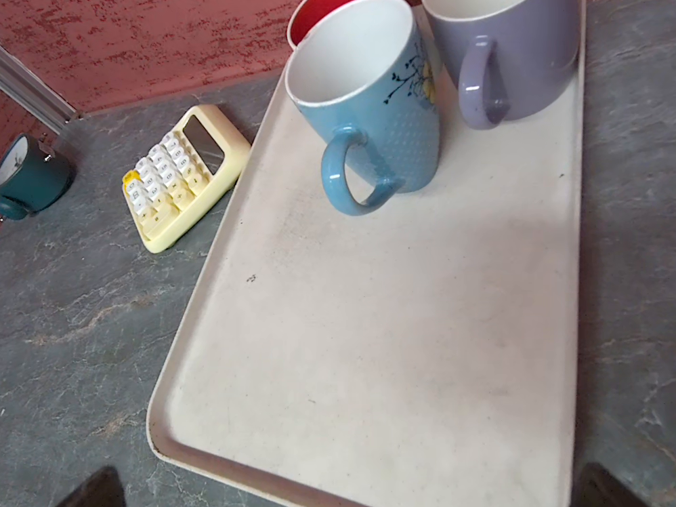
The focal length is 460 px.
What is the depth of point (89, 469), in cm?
34.2
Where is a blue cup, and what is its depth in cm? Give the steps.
Location: (367, 108)
Edges: (311, 126), (433, 77)
Span in pixels = sqrt((433 - 311)**2 + (126 - 77)**2) = 131 px
Physical span ~ 7.5 cm
Depth = focal length * physical span / span in pixels = 460 * 7.5 / 131 = 26.3 cm
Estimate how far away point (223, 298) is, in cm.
36.1
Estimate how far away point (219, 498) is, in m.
0.282
